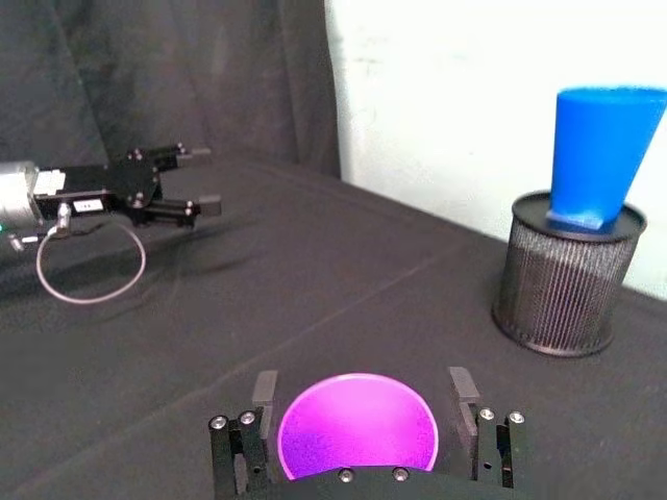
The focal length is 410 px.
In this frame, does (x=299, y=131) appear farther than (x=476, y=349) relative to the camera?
Yes

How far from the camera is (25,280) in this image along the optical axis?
1.473ft

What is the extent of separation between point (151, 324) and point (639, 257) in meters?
0.651

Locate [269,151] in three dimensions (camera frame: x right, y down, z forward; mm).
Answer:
(-144, -225, 931)

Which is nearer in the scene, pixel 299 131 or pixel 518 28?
pixel 518 28

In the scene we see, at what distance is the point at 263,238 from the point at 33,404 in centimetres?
27.9

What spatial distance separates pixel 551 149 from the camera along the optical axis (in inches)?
25.29

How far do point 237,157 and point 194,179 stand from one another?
0.140m

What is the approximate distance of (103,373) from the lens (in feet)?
1.035

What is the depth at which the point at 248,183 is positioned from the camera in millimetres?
690

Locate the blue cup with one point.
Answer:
(598,152)

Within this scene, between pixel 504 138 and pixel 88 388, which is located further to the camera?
pixel 504 138

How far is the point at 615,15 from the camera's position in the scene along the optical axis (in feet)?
1.700

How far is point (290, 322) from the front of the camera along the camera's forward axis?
356 millimetres

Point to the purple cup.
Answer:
[359, 431]

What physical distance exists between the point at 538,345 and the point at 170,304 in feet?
1.054

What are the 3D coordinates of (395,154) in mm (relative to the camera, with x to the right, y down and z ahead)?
(145, -222, 949)

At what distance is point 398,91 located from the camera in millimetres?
873

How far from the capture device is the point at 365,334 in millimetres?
336
